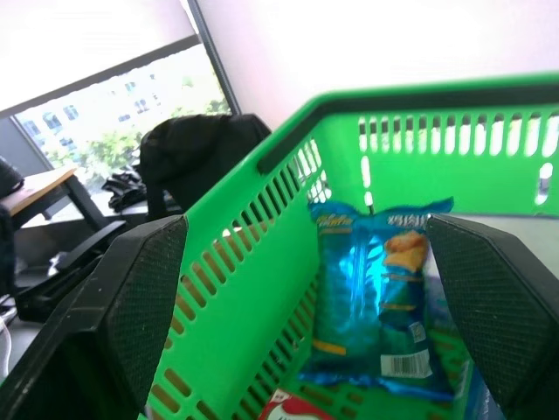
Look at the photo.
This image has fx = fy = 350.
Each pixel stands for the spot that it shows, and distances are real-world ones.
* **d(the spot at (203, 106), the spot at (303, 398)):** 36.5 inches
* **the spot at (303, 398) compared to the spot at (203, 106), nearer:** The spot at (303, 398)
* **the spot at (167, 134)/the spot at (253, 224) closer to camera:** The spot at (253, 224)
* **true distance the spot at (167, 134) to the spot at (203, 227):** 26.0 inches
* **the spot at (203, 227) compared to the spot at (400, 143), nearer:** The spot at (203, 227)
